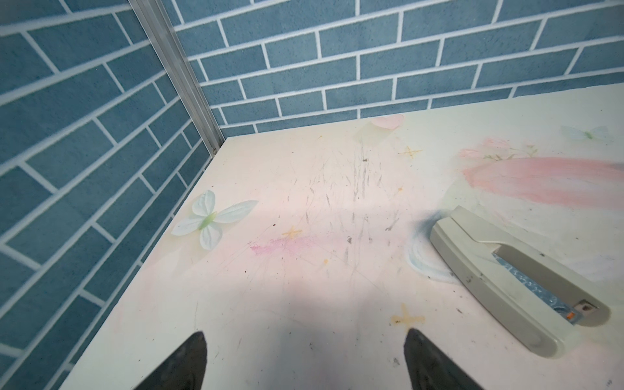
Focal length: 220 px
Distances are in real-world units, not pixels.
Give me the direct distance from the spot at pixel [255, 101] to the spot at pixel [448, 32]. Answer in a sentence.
I'd say 33.3 cm.
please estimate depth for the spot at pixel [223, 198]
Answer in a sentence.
The spot at pixel [223, 198] sits about 32.7 cm away.
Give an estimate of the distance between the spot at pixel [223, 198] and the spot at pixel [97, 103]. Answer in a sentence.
My estimate is 20.4 cm.
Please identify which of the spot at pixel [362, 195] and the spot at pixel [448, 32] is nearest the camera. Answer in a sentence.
The spot at pixel [362, 195] is closer.
